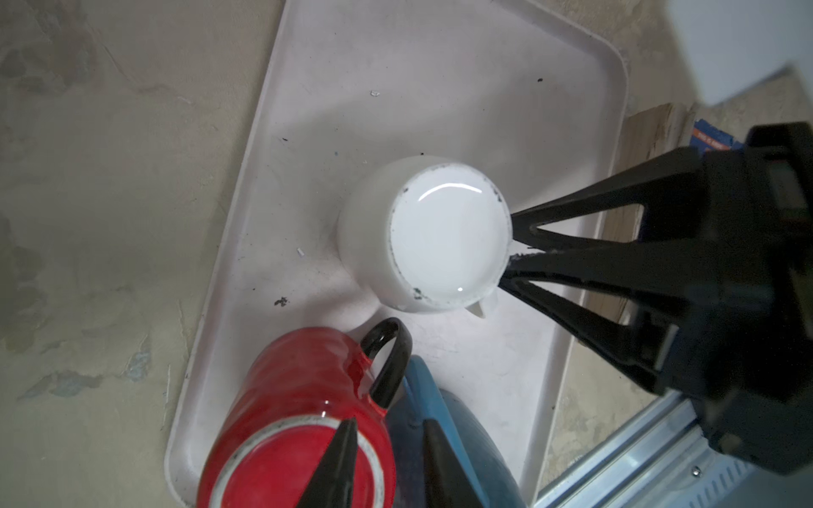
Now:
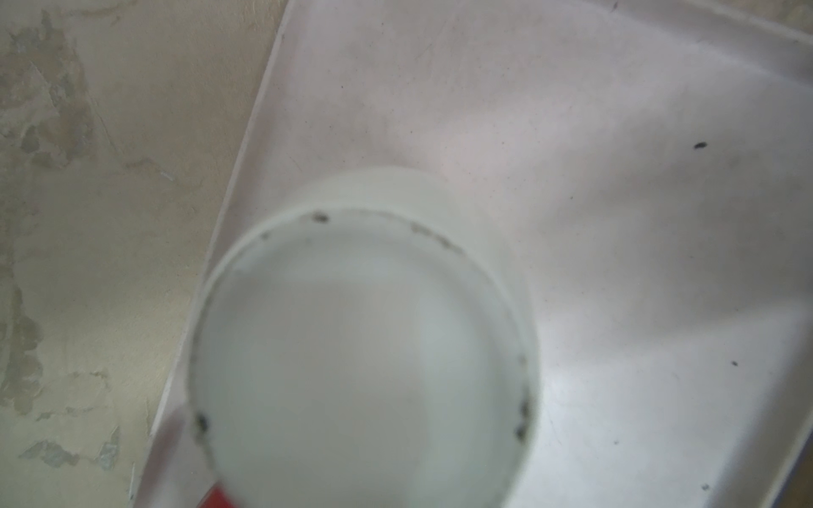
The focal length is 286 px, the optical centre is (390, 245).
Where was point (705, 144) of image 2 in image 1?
[542, 79]
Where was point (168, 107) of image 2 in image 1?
[180, 40]
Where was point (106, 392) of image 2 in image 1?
[132, 304]
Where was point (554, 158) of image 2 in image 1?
[472, 85]
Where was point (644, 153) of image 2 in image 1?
[516, 83]
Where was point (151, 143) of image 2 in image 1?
[165, 71]
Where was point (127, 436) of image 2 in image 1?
[160, 341]
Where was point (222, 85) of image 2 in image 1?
[232, 26]
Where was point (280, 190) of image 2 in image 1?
[294, 108]
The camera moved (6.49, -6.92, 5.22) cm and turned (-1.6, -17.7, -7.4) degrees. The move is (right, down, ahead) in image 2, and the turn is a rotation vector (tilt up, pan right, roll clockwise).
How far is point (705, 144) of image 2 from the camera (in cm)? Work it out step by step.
In image 1: (542, 79)
Lens distortion: small, but non-square pixels can throw off triangulation
Depth ≈ 12.5 cm
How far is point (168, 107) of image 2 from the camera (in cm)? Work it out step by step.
In image 1: (180, 40)
Lens distortion: small, but non-square pixels can throw off triangulation
Depth ≈ 15.5 cm
